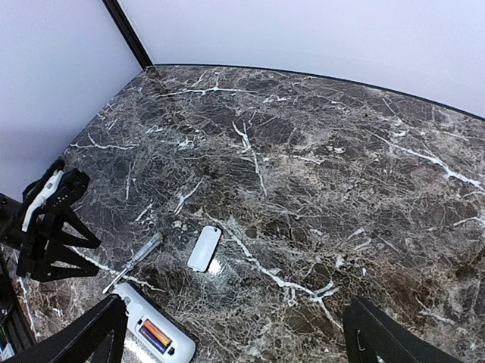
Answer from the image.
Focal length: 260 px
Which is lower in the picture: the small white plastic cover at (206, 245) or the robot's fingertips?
The robot's fingertips are lower in the picture.
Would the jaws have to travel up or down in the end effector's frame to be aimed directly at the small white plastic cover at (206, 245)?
In the gripper's frame, the vertical direction toward the small white plastic cover at (206, 245) is down.
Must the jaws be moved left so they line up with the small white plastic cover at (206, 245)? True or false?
True
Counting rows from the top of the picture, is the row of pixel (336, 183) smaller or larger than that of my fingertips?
The row number is smaller for pixel (336, 183).
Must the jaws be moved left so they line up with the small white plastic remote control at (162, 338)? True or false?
True
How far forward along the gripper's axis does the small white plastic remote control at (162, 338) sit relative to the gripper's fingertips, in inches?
Looking down the gripper's axis, the fingertips are behind the small white plastic remote control at (162, 338) by 3.5 in.
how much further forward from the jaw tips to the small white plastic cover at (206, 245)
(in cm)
In the gripper's forward direction, the gap from the tips to the small white plastic cover at (206, 245) measures 19.7 cm.
